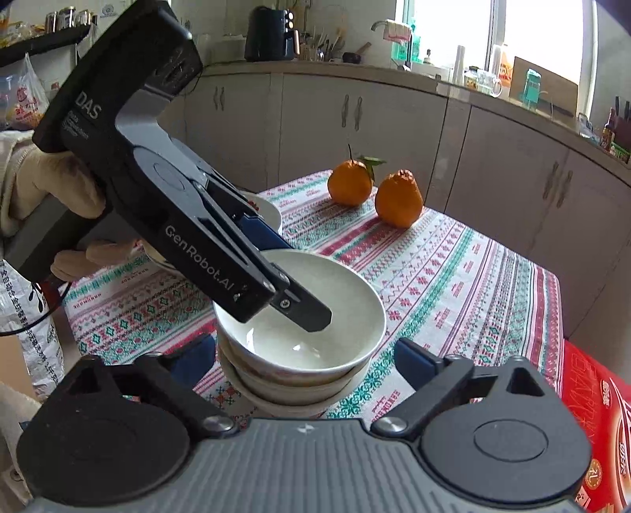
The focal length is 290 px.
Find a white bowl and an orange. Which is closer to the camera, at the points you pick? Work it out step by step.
White bowl: pixel (331, 353), depth ≈ 20.4 cm
Orange: pixel (397, 200), depth ≈ 44.1 cm
Comparison: 20.4 < 44.1
Closer to the camera: white bowl
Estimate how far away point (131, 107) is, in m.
0.100
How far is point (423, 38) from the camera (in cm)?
112.0
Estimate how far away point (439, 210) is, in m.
1.048
